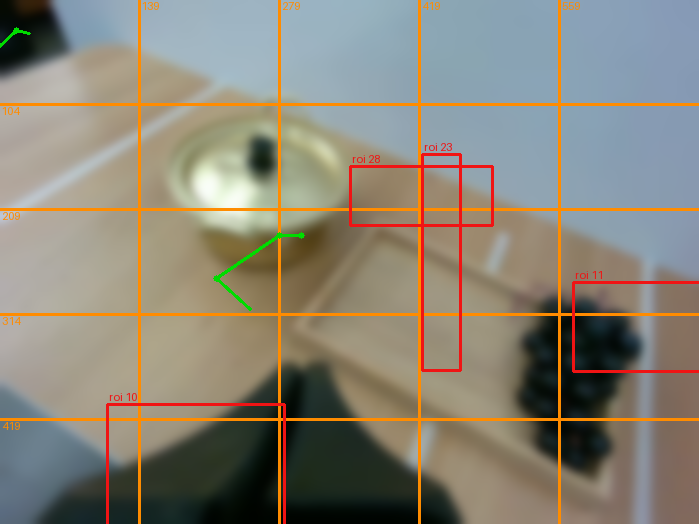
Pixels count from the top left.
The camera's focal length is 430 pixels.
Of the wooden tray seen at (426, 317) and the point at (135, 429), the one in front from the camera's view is the point at (135, 429).
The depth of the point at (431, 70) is 18.3 in.
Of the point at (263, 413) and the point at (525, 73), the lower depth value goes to the point at (263, 413).
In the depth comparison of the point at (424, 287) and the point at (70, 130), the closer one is the point at (424, 287).
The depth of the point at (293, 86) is 22.3 in.
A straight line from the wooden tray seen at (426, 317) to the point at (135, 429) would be 9.9 in long.
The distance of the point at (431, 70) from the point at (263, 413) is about 18.4 in.
